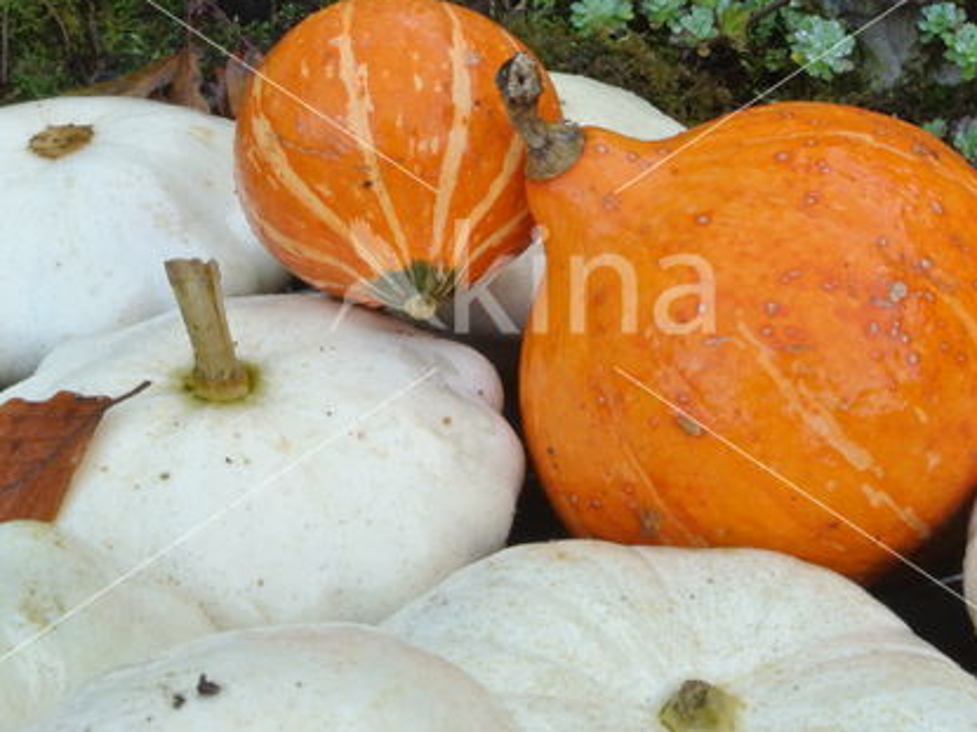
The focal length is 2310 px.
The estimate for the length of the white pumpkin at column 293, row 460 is 183 mm.
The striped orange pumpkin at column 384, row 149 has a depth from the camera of 813 mm.
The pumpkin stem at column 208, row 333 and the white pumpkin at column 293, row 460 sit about 53 mm from each other.
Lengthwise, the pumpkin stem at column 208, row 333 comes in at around 51 mm.
